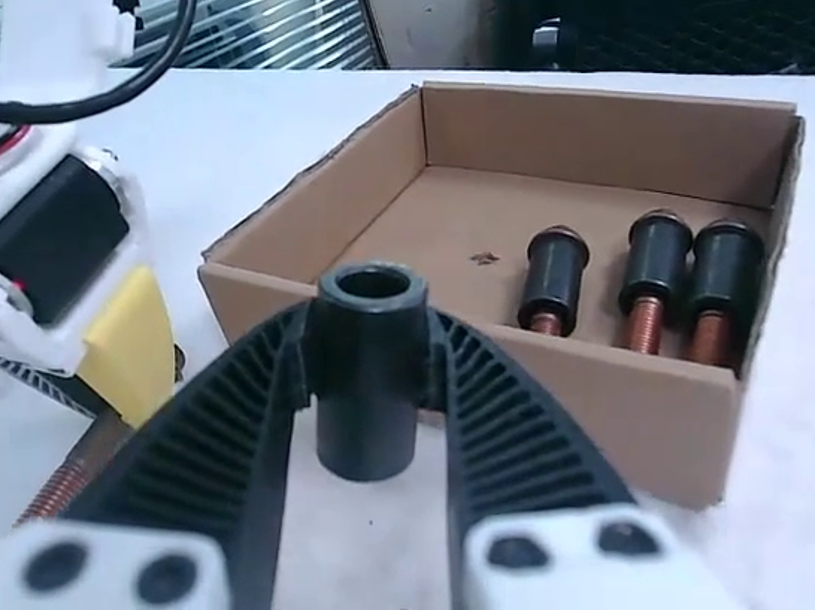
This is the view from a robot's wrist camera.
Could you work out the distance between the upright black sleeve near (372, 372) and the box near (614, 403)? about 7.0 centimeters
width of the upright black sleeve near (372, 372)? about 2.1 centimeters
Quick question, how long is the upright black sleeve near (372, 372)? about 3.9 centimeters
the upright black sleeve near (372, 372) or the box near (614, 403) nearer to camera the upright black sleeve
